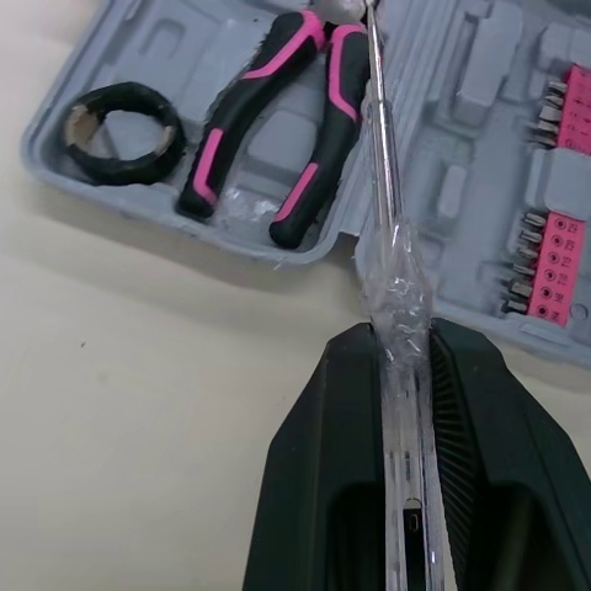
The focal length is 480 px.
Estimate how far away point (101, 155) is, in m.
0.184
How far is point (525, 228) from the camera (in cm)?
20.0
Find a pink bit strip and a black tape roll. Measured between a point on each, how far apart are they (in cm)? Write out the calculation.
Pink bit strip: at (312, 27), depth ≈ 20.2 cm
Black tape roll: at (132, 97), depth ≈ 18.9 cm
Gap in the image plane ≈ 7.8 cm
Depth gap = 20.2 - 18.9 = 1.3 cm
Total distance = sqrt(gap in the image plane^2 + depth gap^2) = sqrt(7.8^2 + 1.3^2) = 7.9 cm
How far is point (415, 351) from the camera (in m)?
0.089
